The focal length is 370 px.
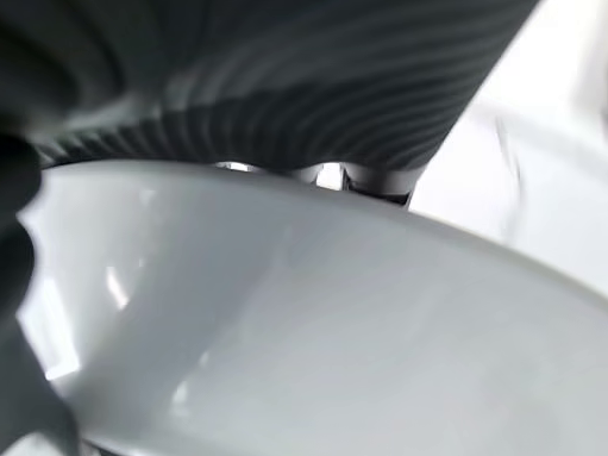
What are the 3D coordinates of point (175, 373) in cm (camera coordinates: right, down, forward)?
(-4.1, 4.7, 11.4)

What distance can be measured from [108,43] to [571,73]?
581 millimetres

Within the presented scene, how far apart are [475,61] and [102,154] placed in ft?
0.240

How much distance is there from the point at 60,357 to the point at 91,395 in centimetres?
1.9

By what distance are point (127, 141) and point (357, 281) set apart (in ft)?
0.203

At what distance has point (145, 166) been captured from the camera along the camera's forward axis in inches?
2.98

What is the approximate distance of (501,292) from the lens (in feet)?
0.327

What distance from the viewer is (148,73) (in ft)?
0.203

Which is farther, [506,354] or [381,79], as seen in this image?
[506,354]

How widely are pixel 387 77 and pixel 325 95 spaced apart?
1.2 centimetres

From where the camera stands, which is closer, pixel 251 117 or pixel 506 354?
pixel 251 117

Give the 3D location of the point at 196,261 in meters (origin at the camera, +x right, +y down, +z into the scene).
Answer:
(-0.026, 0.008, 0.088)

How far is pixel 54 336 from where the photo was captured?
0.097 meters

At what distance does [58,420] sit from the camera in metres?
0.105

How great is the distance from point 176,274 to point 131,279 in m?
0.012

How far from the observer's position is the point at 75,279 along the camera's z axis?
91 millimetres

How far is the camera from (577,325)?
0.104 meters

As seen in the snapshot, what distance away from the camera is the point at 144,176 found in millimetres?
76

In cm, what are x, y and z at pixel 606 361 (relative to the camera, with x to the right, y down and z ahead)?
(8.1, 3.6, 10.5)

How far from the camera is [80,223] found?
0.083m

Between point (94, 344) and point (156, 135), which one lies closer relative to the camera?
point (156, 135)
